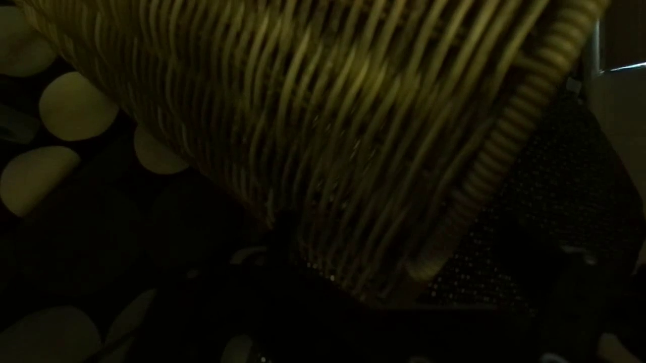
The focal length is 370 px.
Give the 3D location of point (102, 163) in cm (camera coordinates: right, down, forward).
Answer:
(-17.0, -1.5, 28.2)

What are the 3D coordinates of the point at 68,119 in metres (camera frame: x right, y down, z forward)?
(-0.190, -0.047, 0.274)

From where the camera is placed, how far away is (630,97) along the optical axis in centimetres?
73.8

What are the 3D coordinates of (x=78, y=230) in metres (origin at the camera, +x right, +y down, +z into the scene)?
(-0.181, 0.035, 0.272)

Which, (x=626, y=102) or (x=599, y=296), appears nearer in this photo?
(x=599, y=296)

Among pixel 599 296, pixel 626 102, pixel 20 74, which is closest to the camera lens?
pixel 599 296

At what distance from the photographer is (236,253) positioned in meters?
0.338

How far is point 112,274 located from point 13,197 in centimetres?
8.4

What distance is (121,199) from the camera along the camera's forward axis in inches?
11.34

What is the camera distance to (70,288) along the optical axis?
0.269 m

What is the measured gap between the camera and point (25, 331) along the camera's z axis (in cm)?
25.4

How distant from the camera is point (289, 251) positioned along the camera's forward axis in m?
0.133

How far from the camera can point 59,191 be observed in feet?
0.873

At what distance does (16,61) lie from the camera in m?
0.260

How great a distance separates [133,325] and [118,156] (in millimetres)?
132

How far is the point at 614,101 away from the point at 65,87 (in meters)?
0.924

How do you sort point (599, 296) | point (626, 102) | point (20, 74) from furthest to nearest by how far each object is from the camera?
point (626, 102) → point (20, 74) → point (599, 296)

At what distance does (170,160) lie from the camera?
308 mm

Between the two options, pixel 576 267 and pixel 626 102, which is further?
pixel 626 102

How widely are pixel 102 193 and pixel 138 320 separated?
103mm

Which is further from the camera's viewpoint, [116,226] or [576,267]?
[116,226]

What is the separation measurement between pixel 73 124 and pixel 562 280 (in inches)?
12.38

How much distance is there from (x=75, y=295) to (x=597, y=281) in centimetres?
31.2
